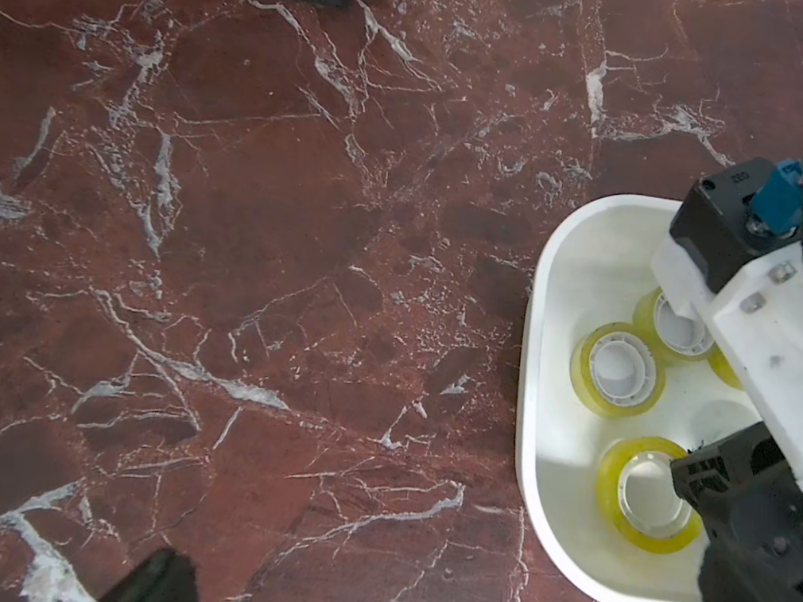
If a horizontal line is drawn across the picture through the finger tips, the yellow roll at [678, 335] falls above it.
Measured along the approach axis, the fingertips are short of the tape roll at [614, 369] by 17 cm.
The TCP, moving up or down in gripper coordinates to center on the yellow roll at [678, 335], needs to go 8 cm down.
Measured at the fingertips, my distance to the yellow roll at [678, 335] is 23 cm.
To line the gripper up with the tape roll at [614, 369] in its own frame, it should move 9 cm right and 9 cm down.
